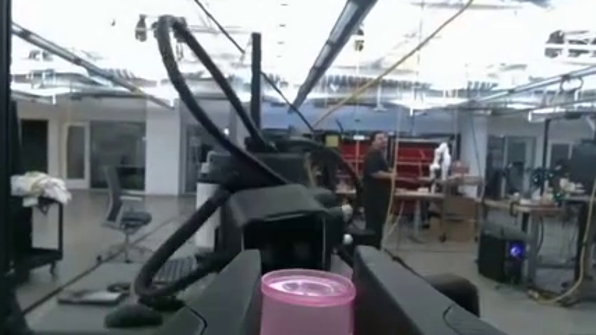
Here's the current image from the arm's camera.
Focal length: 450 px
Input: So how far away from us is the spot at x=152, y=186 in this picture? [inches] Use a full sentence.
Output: The depth of the spot at x=152, y=186 is 174.4in.
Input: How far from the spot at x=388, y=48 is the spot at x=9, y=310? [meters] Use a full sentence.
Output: The spot at x=388, y=48 lies at a distance from the spot at x=9, y=310 of about 4.613m.
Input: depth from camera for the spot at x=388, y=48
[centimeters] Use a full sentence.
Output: The camera is separated from the spot at x=388, y=48 by 471.9cm.
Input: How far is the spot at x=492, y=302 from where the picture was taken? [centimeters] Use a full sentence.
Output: The spot at x=492, y=302 appears at a camera distance of 386.4cm.
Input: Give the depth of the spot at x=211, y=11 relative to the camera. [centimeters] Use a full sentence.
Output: The camera sees the spot at x=211, y=11 at a depth of 394.9cm.
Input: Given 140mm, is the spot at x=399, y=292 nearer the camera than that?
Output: Yes
